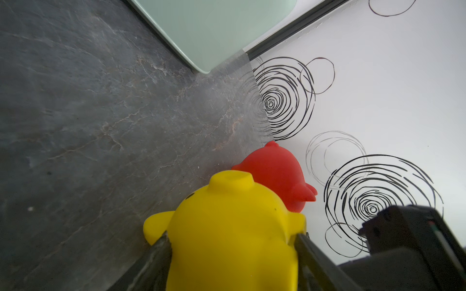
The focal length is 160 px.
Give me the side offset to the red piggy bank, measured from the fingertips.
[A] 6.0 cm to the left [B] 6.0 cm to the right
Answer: [B]
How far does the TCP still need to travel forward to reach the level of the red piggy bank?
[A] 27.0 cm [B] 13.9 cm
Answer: [B]
